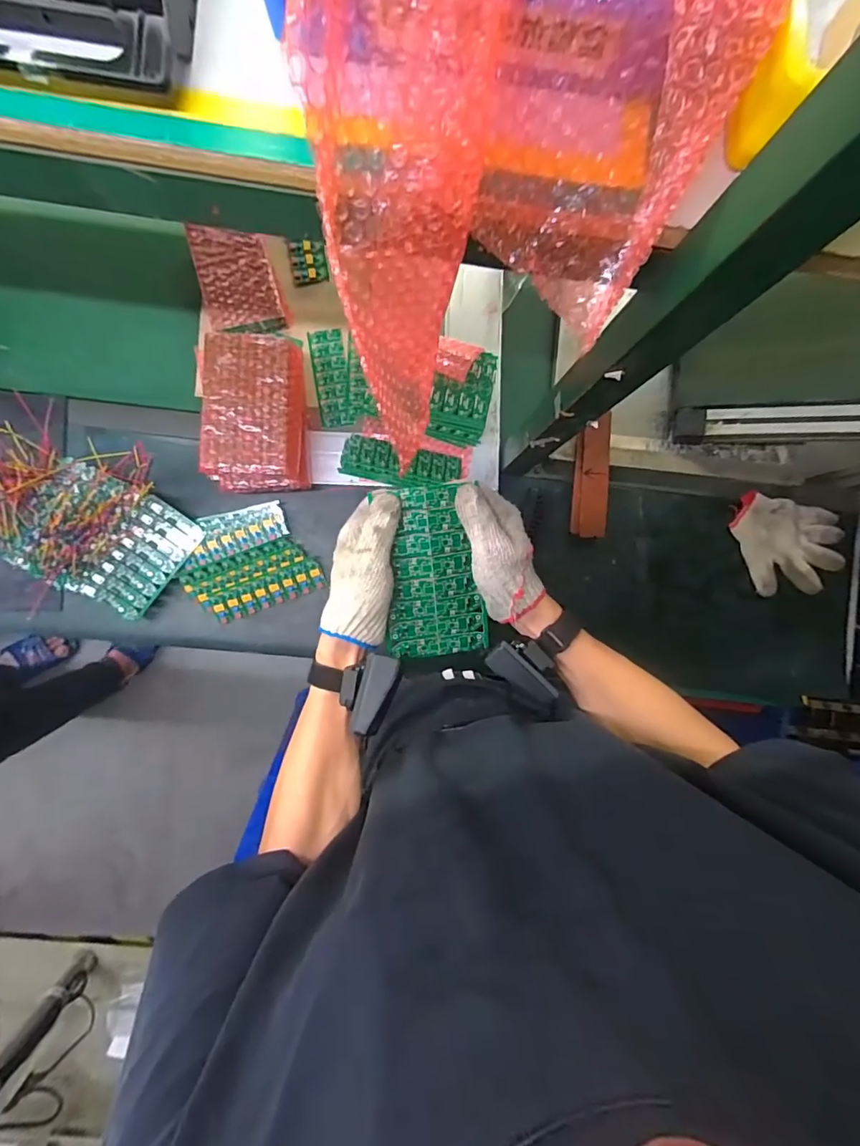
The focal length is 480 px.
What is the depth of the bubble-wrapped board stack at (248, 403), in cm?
64.6
